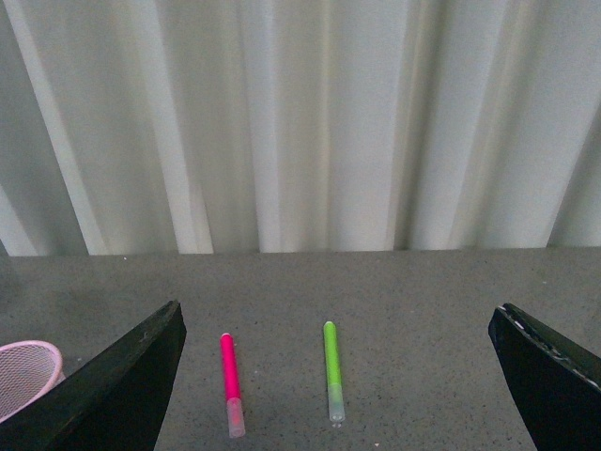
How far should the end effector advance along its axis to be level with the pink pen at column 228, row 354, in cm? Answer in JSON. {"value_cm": 22.9}
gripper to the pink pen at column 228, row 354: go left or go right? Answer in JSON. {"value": "left"}
